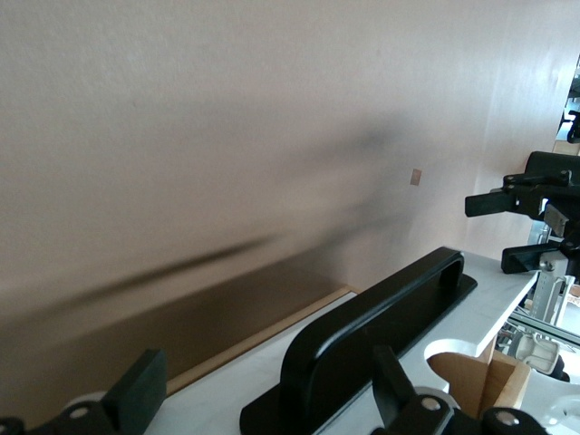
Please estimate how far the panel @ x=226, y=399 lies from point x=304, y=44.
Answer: 0.273m
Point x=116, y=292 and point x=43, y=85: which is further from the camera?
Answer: It would be point x=116, y=292.
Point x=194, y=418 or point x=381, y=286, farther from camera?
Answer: I think point x=381, y=286.
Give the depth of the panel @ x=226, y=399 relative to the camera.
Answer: Depth: 0.167m.
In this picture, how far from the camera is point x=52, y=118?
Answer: About 0.187m.
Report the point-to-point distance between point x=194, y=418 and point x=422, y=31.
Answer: Approximately 0.467m.
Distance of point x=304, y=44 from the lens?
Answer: It's about 0.298m away.
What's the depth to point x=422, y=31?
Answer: 0.427m, roughly.
